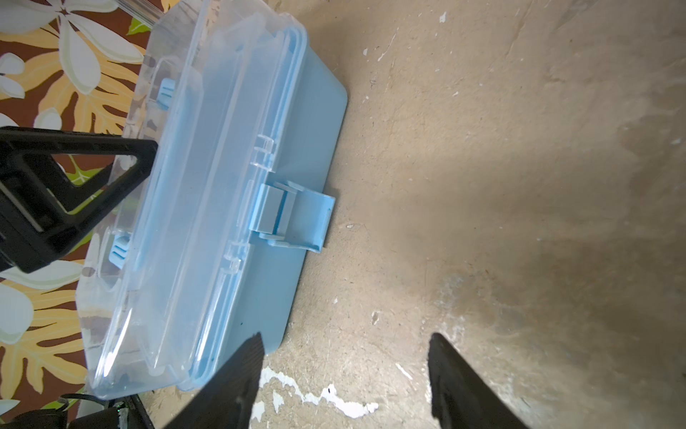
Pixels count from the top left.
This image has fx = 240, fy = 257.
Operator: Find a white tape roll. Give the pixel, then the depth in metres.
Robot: No white tape roll in view, so I can't say.
Operator: Find a small blue side latch and give the pixel.
Robot: (293, 218)
Operator: Compare the depth of point (346, 287) and point (580, 291); which is closer to the camera? Answer in a sentence.
Robot: From the camera's viewpoint, the closer of point (346, 287) and point (580, 291) is point (580, 291).
